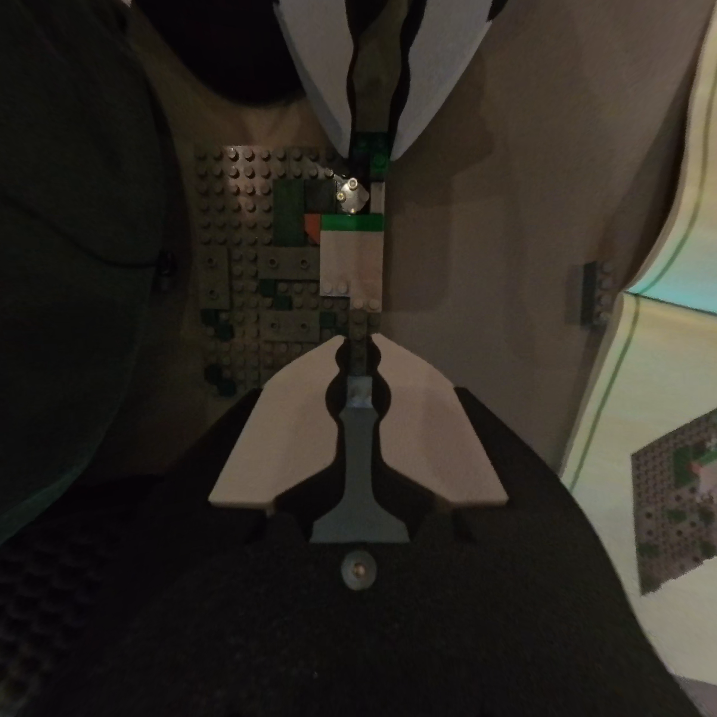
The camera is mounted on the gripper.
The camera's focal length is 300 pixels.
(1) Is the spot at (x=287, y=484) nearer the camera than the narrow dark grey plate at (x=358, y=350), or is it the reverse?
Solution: the spot at (x=287, y=484)
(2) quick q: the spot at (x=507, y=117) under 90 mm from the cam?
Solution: no
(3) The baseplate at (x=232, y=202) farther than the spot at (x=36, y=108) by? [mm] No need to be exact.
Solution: about 49 mm
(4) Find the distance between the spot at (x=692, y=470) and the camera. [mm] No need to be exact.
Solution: about 161 mm
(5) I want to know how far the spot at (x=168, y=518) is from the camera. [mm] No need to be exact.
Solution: about 60 mm
